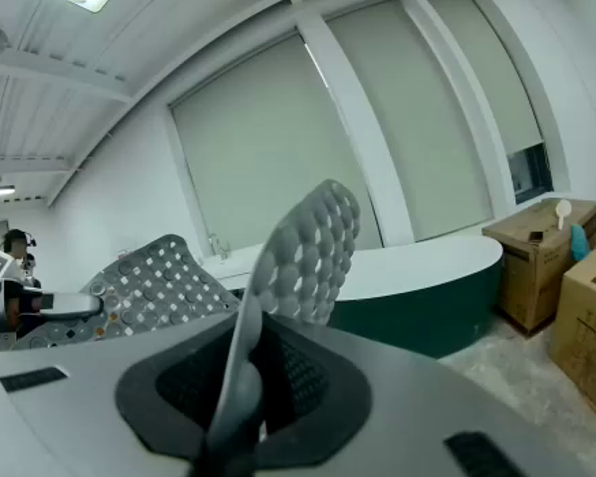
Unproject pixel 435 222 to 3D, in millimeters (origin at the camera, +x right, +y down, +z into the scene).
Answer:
(1126, -103, 1586)

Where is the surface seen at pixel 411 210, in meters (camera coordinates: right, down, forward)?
(0.914, -0.205, 1.601)

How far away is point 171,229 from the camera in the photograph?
1.853 m

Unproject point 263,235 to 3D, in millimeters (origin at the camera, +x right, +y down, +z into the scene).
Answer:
(-308, -29, 1860)

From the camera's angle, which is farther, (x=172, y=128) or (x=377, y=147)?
(x=172, y=128)

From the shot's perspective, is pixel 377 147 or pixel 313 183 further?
pixel 313 183

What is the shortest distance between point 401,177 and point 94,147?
3705mm

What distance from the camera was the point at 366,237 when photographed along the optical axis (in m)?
1.717

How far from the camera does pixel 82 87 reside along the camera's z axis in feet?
2.873

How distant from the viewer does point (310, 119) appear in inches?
61.19

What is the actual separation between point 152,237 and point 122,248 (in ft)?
1.333

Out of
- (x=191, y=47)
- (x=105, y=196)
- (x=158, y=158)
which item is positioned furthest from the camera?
(x=105, y=196)

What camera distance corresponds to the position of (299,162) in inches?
65.27

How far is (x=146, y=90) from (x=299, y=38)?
1.609 metres

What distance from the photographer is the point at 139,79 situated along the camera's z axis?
1.306 meters

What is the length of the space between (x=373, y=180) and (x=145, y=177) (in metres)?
2.234

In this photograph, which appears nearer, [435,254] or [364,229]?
[435,254]

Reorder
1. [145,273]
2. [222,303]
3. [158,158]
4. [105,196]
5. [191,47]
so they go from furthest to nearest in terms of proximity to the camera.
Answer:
[105,196], [158,158], [191,47], [222,303], [145,273]

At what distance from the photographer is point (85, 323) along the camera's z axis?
16.2 cm

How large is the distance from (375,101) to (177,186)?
6.344 feet

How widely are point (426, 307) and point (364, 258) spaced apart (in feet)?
2.092

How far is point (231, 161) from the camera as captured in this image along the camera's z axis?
1.745 metres

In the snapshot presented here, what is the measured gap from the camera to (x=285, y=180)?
1.710 meters
